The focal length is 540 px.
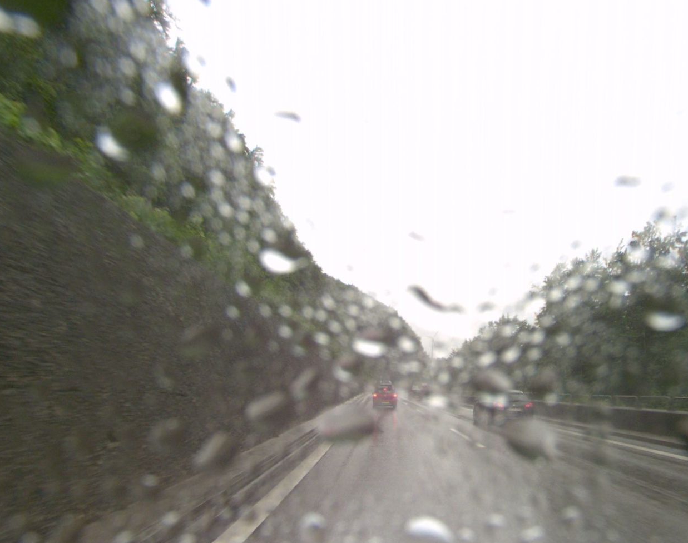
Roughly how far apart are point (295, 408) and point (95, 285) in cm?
1211

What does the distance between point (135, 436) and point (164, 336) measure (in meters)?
2.58

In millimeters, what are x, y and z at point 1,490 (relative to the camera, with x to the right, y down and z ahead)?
(-2834, 1810, 4479)

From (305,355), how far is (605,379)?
34660mm

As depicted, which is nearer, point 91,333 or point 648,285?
point 91,333

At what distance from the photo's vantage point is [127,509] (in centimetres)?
591

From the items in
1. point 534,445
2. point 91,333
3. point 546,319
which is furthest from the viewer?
point 546,319

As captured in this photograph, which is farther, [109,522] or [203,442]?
[203,442]

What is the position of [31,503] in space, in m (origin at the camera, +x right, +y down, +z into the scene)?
(-2.73, 2.02, 4.68)

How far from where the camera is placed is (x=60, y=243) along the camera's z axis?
6.90 m

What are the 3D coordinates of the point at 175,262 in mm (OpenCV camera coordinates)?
(-3262, -82, 11212)

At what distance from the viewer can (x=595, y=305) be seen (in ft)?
176

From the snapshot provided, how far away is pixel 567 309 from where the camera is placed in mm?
65139

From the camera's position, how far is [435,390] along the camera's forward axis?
242ft

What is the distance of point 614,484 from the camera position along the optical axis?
747 cm

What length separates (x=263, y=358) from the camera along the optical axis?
16.2 m

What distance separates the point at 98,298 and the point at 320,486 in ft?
13.0

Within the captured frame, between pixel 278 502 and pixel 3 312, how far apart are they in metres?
3.74

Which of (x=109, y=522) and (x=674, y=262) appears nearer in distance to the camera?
(x=109, y=522)

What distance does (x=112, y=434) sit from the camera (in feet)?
21.1

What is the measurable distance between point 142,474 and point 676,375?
37154 millimetres

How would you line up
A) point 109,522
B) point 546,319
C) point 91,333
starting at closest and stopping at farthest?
point 109,522 → point 91,333 → point 546,319

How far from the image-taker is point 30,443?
496 centimetres
